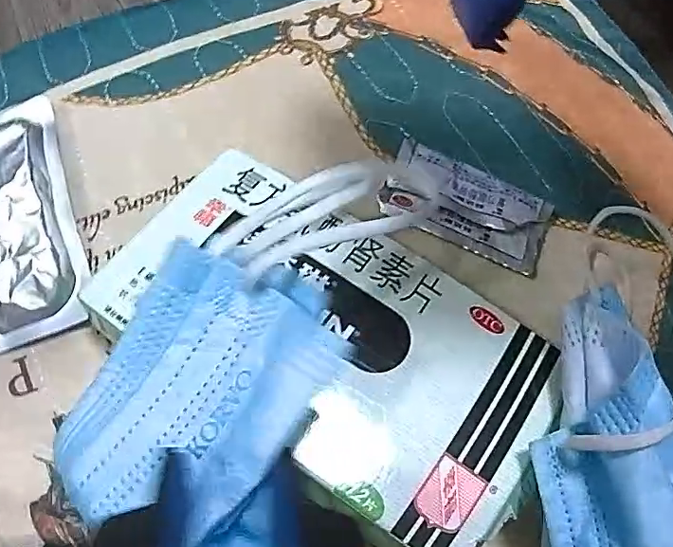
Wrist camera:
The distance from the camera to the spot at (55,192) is 18.2 cm.
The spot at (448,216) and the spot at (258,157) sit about 6.9 cm from each other.
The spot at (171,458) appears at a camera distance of 11.7 cm.
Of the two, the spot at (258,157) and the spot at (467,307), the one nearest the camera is the spot at (467,307).
